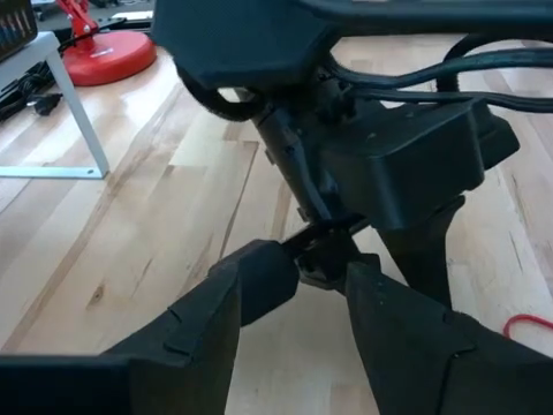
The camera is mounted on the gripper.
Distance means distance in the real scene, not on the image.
Euclidean point [113, 286]–point [90, 30] = 44.8 centimetres
camera range to point [439, 266] = 19.2 centimetres
point [234, 353] observed depth = 9.3 centimetres
shallower of point [280, 152] and point [90, 30] = point [280, 152]
